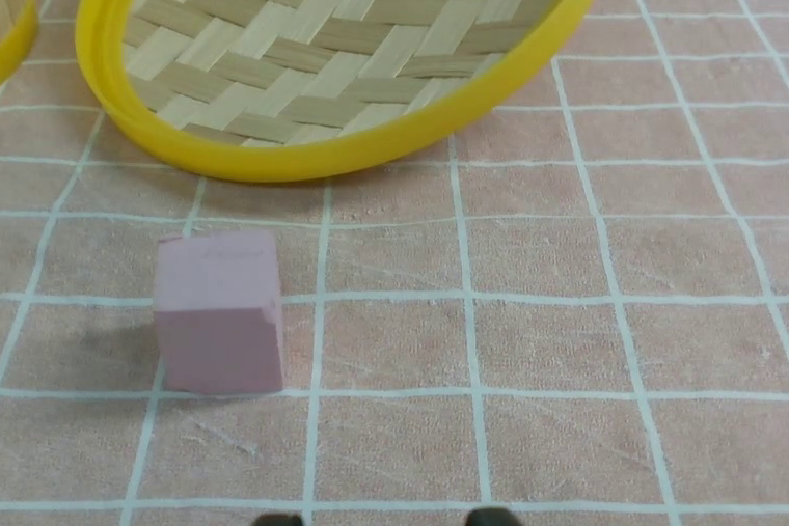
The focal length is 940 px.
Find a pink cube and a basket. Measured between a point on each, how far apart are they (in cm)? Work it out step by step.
Pink cube: at (216, 268), depth ≈ 27.1 cm
Basket: at (286, 63), depth ≈ 40.1 cm
Offset in the image plane ≈ 9.7 cm
Depth offset = 40.1 - 27.1 = 13.0 cm
Straight-line distance = sqrt(offset in the image plane^2 + depth offset^2) = sqrt(9.7^2 + 13.0^2) = 16.2 cm
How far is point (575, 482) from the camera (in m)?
0.259
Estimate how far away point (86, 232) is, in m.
0.341
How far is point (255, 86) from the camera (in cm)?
39.3
